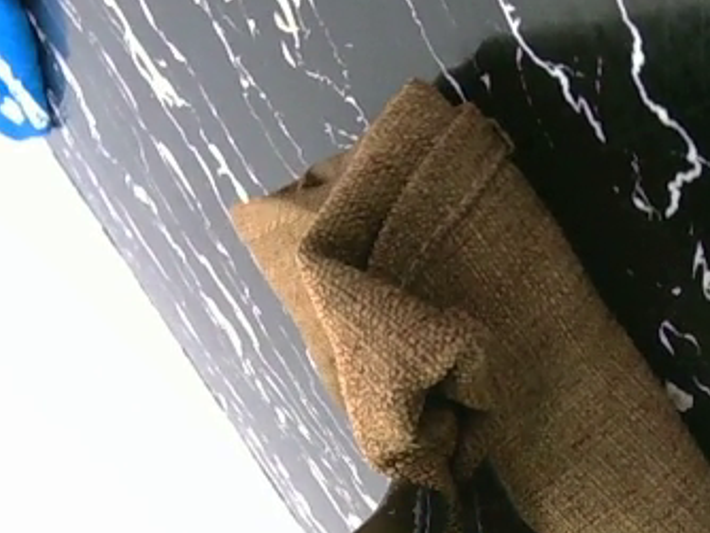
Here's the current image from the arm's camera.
**Question:** Which of pixel (54, 455) and pixel (443, 66) is at the front, depth-wise?
**Answer:** Going with pixel (443, 66).

**Question:** Report the depth difference of pixel (75, 217) with respect to pixel (88, 113). Use mm.
**Answer:** Depth difference is 254 millimetres.

**Question:** Estimate, in the real 3D scene, the distance from pixel (54, 455) to pixel (13, 417). Use mm.
**Answer:** 44 millimetres or so.

**Question:** Let me know whether pixel (13, 417) is farther from the camera than 410 millimetres.
**Answer:** Yep

**Question:** Which one is closer to the lens, pixel (536, 247) or pixel (604, 26), in this image?
**Answer:** Pixel (604, 26) is closer to the camera.

